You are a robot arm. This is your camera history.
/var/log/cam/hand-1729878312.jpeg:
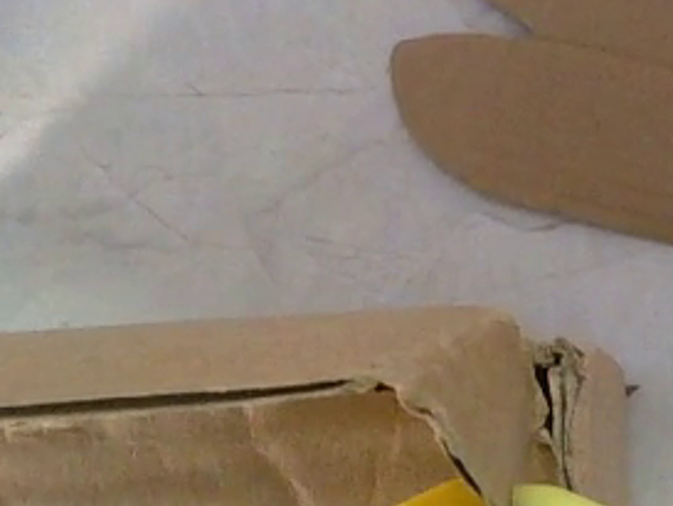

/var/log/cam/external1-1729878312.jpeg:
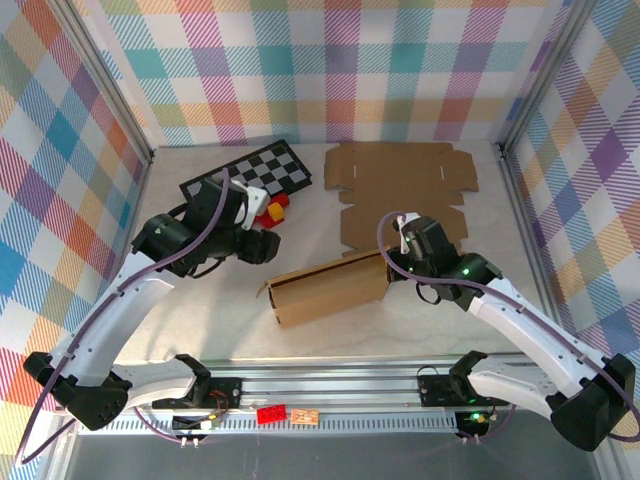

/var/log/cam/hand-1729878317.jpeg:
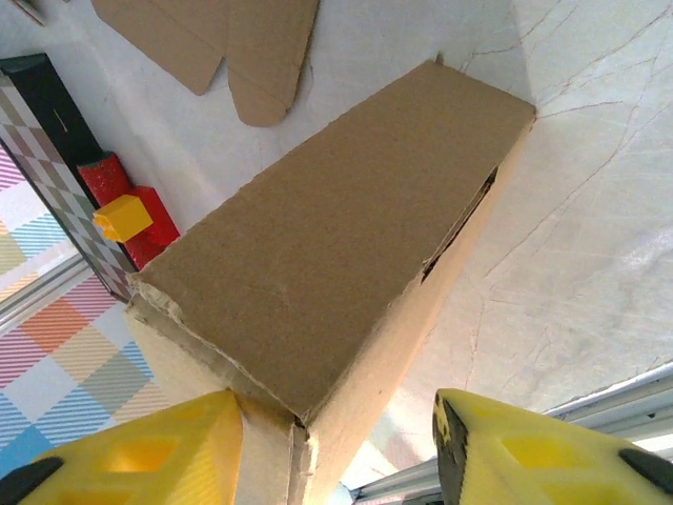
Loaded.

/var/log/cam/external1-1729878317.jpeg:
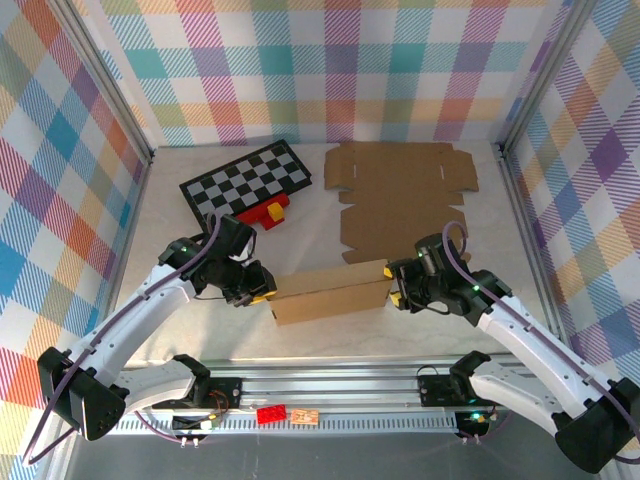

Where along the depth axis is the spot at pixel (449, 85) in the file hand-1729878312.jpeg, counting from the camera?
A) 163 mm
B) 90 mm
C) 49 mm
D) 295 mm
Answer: D
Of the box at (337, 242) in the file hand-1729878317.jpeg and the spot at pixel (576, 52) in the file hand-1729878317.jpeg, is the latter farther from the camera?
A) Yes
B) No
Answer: A
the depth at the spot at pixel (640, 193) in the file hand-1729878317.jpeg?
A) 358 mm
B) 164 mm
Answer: B
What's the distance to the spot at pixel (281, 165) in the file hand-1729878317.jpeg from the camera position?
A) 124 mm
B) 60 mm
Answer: A
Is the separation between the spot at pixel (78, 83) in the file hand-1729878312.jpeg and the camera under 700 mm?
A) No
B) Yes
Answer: B
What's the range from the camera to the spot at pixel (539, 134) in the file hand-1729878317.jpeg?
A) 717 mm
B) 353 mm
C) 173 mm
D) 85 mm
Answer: C
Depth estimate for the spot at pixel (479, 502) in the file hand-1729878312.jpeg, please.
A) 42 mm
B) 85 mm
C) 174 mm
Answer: B
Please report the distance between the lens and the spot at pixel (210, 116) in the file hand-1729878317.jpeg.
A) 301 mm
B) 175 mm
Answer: A
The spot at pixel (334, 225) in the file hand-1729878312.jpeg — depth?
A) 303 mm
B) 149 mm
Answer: A
